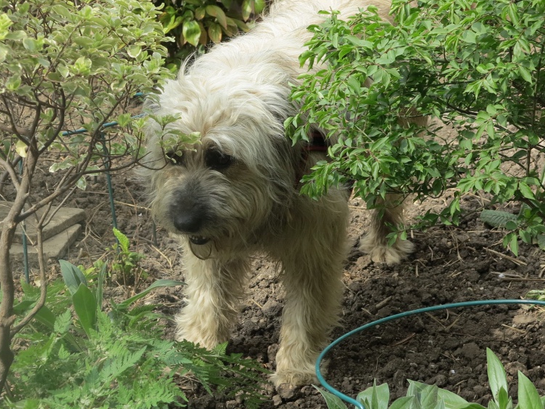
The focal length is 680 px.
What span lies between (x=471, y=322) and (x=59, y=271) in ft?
7.22

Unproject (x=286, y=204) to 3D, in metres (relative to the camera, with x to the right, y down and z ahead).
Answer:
(0.06, 0.00, 2.77)

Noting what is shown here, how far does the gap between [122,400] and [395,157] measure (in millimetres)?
1166

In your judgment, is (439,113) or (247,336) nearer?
(439,113)

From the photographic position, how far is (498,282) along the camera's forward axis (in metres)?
3.70

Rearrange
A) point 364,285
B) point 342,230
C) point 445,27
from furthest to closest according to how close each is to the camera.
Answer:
point 364,285 > point 342,230 > point 445,27

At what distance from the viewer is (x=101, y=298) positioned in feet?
8.57

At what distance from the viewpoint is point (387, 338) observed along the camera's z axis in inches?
131

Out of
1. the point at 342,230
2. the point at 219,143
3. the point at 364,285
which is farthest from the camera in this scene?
the point at 364,285

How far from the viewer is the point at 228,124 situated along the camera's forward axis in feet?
8.51

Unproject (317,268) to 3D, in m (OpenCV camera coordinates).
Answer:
(0.21, 0.29, 3.05)

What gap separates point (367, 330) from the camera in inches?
135

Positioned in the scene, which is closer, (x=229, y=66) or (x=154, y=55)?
(x=154, y=55)

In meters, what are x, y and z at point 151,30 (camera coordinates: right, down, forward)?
(-0.39, -0.56, 2.18)

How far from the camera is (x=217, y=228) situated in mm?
2646

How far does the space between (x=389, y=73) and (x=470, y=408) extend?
112cm

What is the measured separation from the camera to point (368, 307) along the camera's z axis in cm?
365

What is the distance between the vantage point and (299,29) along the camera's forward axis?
3.16m

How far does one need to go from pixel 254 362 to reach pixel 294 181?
807 mm

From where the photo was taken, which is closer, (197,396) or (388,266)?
(197,396)

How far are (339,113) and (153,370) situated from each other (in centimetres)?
109

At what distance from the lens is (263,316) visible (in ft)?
11.9
